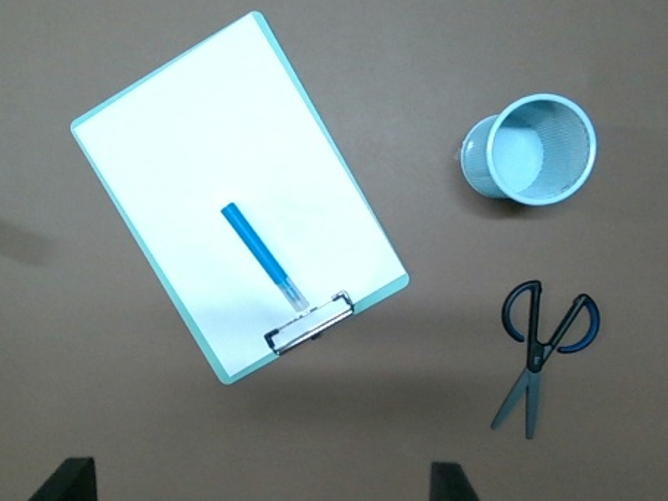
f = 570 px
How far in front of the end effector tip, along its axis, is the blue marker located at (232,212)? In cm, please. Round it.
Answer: 41 cm
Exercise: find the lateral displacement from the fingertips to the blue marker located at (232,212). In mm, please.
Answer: left 57 mm
